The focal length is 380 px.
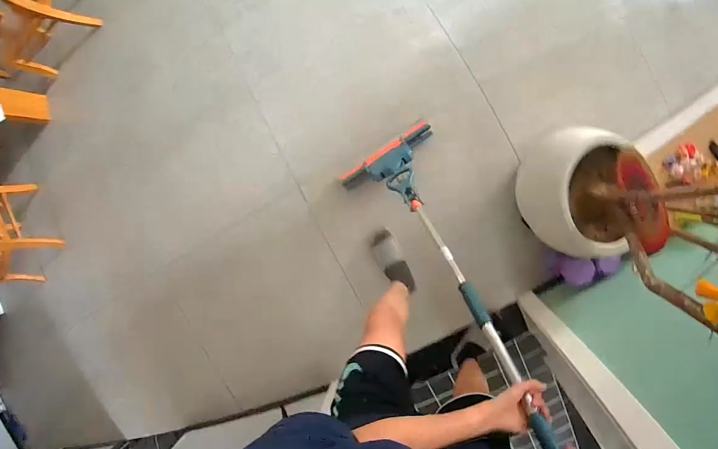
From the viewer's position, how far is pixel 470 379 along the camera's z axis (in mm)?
1139

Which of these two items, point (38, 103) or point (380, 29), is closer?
point (380, 29)

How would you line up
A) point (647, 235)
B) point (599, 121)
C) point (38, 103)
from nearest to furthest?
point (647, 235), point (599, 121), point (38, 103)

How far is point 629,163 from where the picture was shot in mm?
696

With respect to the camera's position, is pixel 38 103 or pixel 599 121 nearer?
pixel 599 121

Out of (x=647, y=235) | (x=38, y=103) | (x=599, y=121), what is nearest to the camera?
(x=647, y=235)

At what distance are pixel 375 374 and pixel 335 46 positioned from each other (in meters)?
1.168

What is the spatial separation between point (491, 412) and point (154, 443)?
2.210 m

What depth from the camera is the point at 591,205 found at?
2.925ft

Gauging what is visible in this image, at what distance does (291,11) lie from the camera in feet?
4.395

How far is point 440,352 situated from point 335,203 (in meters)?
0.733

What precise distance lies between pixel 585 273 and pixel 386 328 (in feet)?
2.431

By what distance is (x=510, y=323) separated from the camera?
2.236 metres

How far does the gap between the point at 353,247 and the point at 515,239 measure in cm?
63.3

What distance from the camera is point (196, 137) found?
59.44 inches

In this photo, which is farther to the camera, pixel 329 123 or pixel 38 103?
pixel 38 103

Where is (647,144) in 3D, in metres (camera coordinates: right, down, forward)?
(1.088, -0.290, 1.090)

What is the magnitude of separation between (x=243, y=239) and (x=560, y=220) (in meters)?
1.232

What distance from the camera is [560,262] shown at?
1.156 m

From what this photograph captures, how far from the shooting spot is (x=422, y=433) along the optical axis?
1.618ft

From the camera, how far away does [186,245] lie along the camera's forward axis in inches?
64.11

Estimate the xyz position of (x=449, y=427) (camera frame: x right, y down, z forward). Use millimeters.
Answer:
(138, 313, 509)

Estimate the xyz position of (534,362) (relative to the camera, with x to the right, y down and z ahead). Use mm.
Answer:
(741, 592, 1406)
